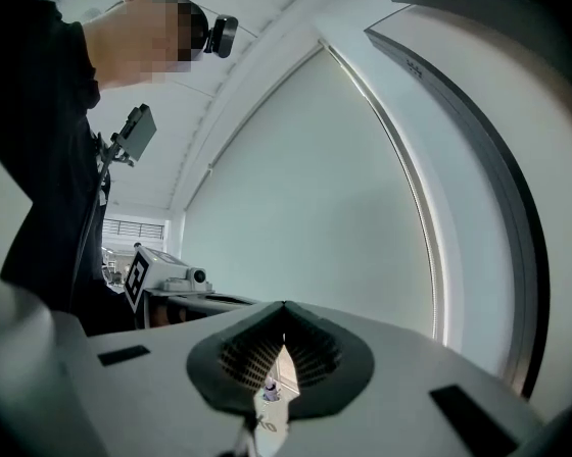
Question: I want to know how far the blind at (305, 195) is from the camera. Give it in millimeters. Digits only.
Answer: 671

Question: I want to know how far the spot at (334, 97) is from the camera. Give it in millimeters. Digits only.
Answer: 589

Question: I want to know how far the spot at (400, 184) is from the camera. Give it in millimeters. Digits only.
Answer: 397

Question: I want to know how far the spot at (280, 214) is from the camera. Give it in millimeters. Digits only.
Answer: 779

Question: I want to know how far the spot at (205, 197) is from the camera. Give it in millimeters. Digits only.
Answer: 1783

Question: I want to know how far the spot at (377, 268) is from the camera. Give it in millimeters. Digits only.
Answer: 436

